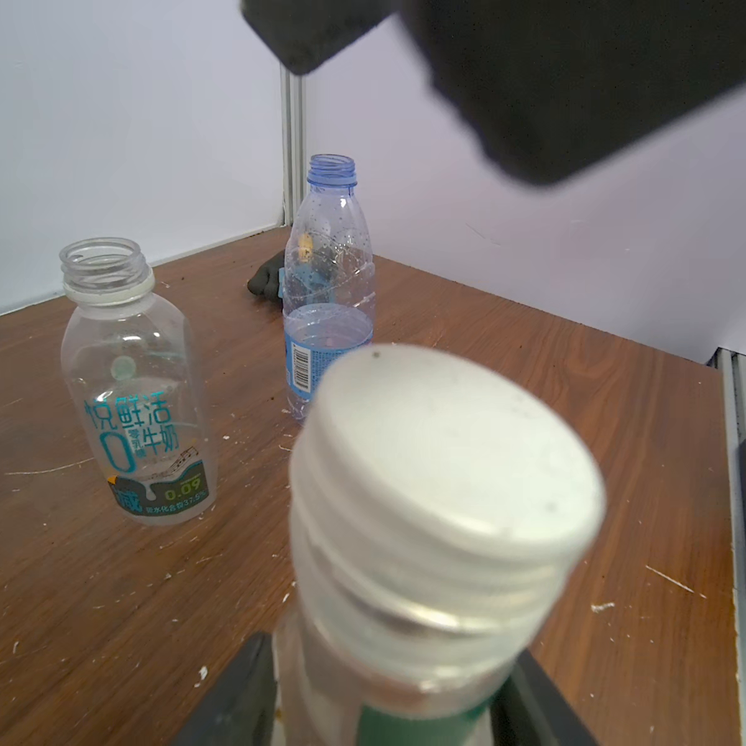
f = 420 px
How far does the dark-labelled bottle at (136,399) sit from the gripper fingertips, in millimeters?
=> Straight-line range from the fingertips to the dark-labelled bottle at (136,399): 185 mm.
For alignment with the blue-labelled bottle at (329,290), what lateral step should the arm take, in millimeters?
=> The left/right displacement of the blue-labelled bottle at (329,290) relative to the tool tip is 29 mm left.
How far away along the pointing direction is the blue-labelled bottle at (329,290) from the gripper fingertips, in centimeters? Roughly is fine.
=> The axial distance from the jaws to the blue-labelled bottle at (329,290) is 23 cm.
